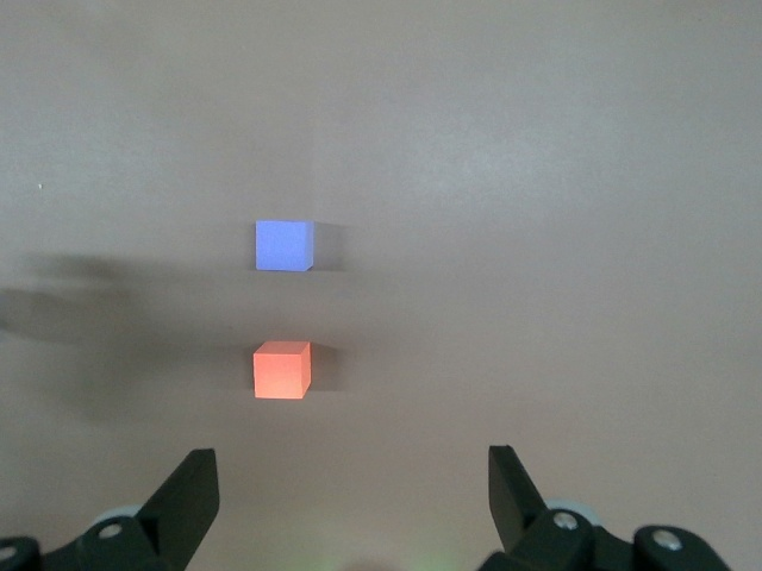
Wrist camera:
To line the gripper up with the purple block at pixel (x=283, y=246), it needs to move 107 mm to the left.
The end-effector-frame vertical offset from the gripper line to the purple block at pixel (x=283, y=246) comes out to 62 mm up.
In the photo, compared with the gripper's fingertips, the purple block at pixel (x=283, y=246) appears higher.
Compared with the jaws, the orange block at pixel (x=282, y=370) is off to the left.
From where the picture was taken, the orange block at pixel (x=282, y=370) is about 586 mm away.
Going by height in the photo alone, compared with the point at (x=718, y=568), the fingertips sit higher.
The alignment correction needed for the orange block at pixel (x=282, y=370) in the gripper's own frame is 114 mm to the left and 95 mm down.
